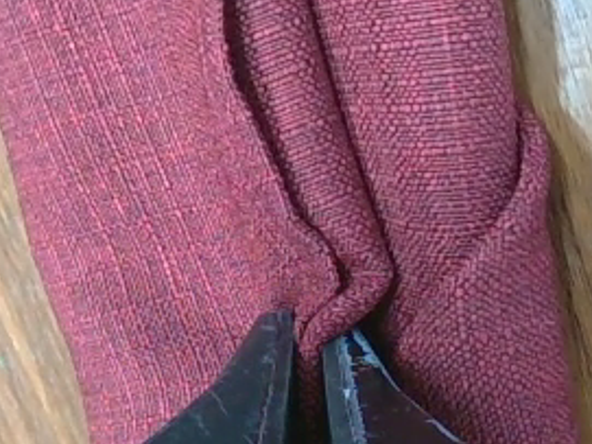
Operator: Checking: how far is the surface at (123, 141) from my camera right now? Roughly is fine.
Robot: Depth: 15 cm.
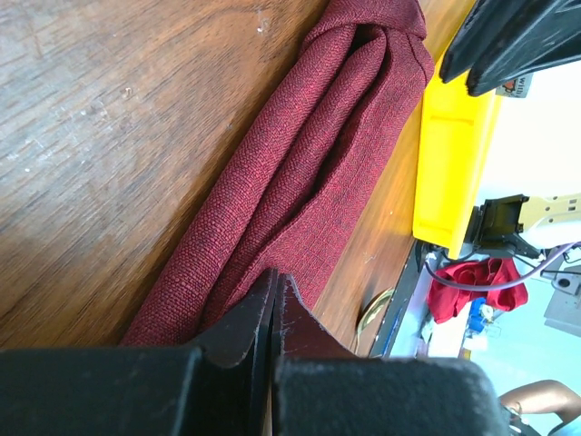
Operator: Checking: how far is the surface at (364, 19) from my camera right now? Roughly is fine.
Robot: Depth: 14 cm.
